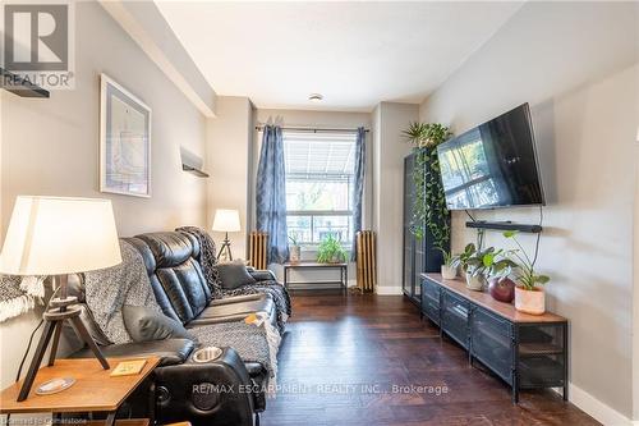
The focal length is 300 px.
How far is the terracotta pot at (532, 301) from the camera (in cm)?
202.1
